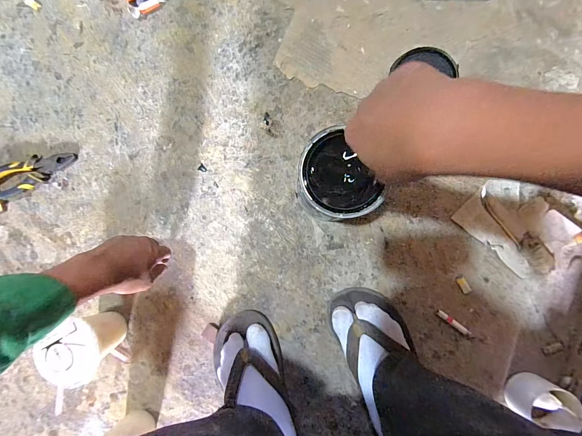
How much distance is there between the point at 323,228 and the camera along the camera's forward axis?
1.592 ft

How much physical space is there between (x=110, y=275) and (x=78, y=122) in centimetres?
34.0

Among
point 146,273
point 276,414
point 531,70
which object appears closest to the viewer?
point 146,273

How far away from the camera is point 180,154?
492 mm

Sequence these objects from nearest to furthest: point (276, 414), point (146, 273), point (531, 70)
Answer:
point (146, 273) < point (276, 414) < point (531, 70)

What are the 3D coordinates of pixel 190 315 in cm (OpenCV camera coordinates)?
(-16.5, 16.0, 47.6)

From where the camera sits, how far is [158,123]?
0.496 metres

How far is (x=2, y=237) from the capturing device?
0.484m

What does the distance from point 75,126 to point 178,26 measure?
9.80 inches

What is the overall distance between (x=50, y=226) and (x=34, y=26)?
1.194ft

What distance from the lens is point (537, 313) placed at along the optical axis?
476mm

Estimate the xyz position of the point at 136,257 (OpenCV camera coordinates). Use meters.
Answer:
(-0.192, 0.049, 0.357)

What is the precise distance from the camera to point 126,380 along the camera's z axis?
1.532 feet

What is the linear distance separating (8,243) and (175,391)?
38.5cm

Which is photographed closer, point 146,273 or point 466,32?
point 146,273

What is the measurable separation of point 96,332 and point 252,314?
0.714 feet

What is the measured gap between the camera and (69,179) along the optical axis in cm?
49.2

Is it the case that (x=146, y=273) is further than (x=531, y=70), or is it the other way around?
(x=531, y=70)

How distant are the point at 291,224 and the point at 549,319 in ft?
1.331

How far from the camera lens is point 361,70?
49.5cm

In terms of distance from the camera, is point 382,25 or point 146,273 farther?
point 382,25

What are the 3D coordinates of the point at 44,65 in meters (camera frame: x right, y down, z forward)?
(-0.442, -0.272, 0.507)

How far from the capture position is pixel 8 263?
48.1 centimetres
